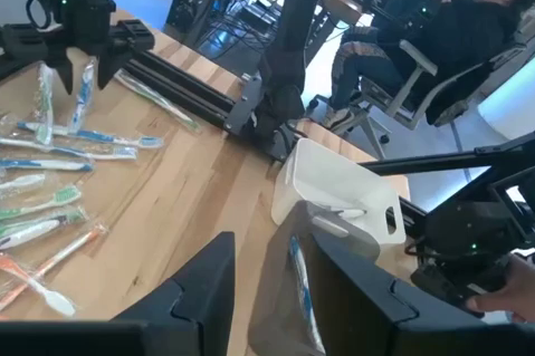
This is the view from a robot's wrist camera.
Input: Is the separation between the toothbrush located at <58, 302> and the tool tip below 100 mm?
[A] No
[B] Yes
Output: A
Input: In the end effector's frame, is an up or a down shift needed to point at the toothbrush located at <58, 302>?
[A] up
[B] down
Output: B
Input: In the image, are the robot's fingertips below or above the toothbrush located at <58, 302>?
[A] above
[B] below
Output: A
